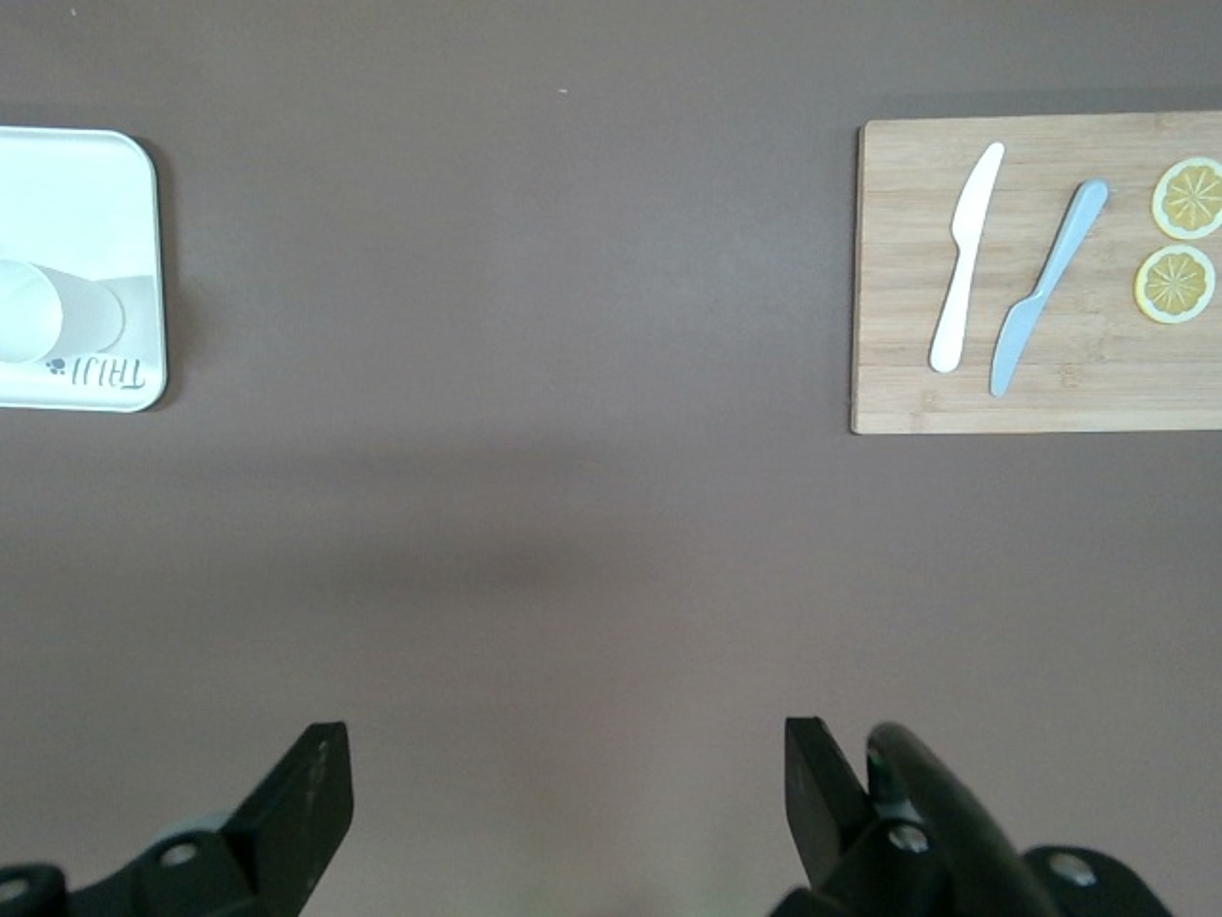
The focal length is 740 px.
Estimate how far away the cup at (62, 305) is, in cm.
53.7
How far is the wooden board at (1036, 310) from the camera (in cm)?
56.5
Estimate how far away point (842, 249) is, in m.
0.582
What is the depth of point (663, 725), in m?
0.647
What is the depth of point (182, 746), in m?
0.662
